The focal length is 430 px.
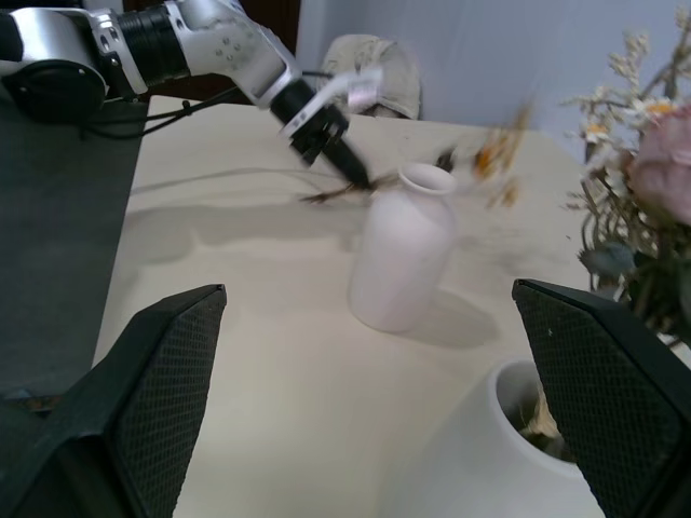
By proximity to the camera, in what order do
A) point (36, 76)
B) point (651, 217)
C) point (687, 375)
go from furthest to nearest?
point (36, 76)
point (651, 217)
point (687, 375)

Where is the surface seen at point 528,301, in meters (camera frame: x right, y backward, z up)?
(0.043, -0.097, -0.010)

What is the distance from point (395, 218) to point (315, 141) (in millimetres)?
130

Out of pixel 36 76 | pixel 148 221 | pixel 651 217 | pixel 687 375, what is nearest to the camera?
pixel 687 375

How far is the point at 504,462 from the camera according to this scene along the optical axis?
17.0cm

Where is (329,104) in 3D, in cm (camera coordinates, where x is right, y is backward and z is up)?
(-0.9, -38.7, 14.0)

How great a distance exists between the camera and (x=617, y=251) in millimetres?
153

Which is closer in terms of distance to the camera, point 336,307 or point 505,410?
point 505,410

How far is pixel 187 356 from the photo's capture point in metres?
0.077

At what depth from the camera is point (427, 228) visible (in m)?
0.319

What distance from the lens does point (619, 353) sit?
0.067 m

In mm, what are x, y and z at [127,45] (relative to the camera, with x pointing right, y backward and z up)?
(-162, -323, 163)

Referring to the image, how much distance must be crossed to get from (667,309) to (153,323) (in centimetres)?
17.6

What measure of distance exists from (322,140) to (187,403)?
1.151 ft

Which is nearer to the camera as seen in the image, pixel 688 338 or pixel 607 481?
pixel 607 481

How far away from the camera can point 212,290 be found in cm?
9.6

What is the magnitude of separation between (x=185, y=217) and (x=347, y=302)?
7.86 inches

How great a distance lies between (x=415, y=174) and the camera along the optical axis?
0.324m

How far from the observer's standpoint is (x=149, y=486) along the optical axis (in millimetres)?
63

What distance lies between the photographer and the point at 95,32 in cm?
31.5

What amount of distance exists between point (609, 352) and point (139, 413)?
0.241 feet

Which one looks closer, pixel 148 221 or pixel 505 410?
pixel 505 410

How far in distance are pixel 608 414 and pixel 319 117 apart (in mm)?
358
